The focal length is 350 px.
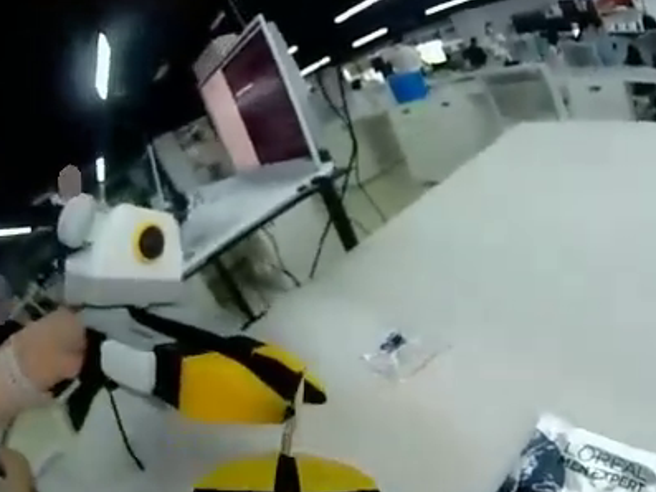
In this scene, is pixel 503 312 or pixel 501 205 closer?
pixel 503 312

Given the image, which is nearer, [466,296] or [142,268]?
[142,268]

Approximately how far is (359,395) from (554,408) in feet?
0.53

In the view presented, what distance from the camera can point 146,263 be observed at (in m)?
0.20

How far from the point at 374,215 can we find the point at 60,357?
270.4 cm

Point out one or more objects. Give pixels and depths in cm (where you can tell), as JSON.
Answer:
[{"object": "small clear sachet", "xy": [400, 354]}, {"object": "monitor", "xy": [263, 93], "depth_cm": 50.0}]

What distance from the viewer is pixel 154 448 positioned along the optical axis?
29.5 cm

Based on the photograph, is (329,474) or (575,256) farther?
(575,256)

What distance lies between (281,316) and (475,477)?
32.5 cm

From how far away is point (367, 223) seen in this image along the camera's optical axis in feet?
8.89

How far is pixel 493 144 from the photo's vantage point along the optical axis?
0.80 metres

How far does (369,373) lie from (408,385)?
43 millimetres

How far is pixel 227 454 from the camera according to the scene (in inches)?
10.24

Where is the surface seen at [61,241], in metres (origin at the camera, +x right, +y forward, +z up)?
(-0.175, 0.185, 0.010)

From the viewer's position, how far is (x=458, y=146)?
238.6 centimetres

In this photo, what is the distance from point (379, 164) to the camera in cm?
356.6

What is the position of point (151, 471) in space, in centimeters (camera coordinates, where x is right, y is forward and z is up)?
(-17.5, 26.3, -22.1)

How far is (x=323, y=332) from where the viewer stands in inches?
15.01
